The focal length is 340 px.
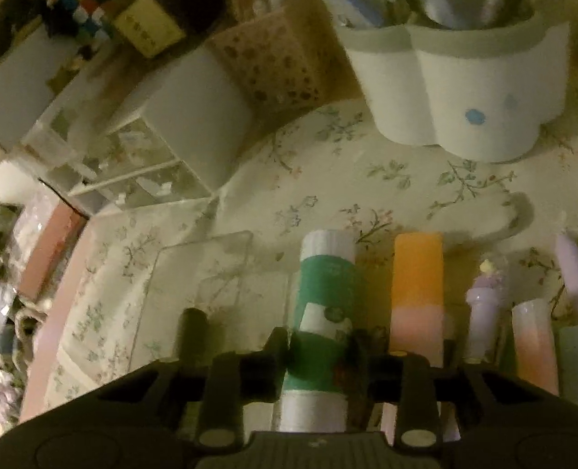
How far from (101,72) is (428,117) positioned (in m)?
0.26

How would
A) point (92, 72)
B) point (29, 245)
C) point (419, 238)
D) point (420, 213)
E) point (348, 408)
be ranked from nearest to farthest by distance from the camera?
point (348, 408)
point (419, 238)
point (420, 213)
point (92, 72)
point (29, 245)

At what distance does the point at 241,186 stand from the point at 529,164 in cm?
20.0

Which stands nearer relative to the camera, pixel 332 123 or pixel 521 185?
pixel 521 185

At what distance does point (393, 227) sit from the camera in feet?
0.61

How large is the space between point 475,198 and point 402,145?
2.73 inches

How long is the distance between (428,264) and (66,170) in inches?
14.67

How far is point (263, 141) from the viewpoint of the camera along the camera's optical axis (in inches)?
10.54

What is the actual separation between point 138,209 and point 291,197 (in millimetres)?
176

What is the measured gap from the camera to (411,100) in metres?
0.18

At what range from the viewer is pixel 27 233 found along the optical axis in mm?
508

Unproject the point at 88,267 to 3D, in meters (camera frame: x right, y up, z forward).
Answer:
(-0.216, -0.032, 0.322)

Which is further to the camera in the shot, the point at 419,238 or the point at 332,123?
the point at 332,123

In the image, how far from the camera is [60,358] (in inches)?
10.77

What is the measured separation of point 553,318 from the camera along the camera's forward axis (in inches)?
4.68

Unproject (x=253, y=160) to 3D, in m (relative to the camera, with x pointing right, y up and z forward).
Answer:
(-0.027, 0.057, 0.259)

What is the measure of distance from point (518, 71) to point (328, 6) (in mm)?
104

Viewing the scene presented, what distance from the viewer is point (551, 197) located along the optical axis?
5.82 inches

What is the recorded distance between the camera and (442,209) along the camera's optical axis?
0.17 meters

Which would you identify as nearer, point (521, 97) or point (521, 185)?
point (521, 97)

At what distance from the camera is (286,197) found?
23.5 cm

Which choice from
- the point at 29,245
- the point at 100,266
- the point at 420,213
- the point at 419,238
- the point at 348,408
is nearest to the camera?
the point at 348,408

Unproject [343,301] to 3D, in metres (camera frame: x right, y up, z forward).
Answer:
(0.021, -0.026, 0.131)
